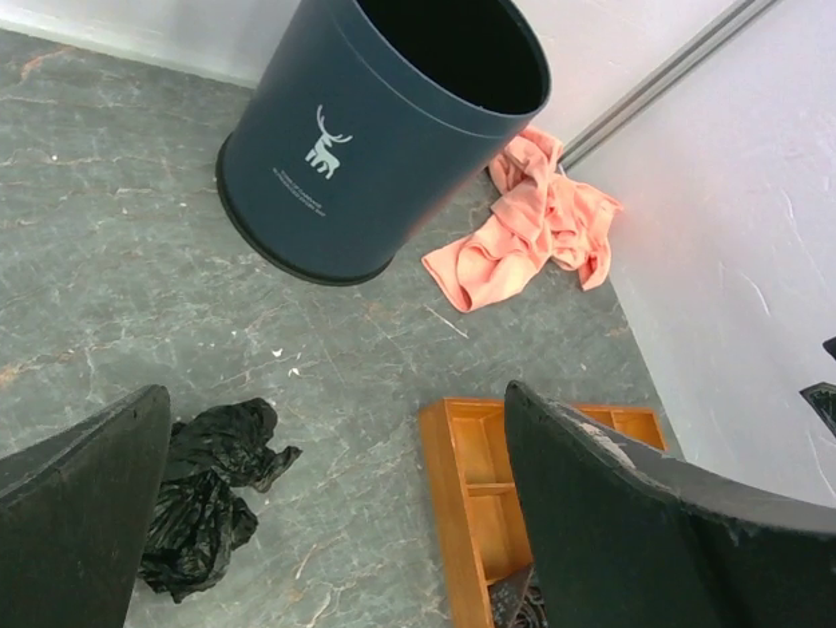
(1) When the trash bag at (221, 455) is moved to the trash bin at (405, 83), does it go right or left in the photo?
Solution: right
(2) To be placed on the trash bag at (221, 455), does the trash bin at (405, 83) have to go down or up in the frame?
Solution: down
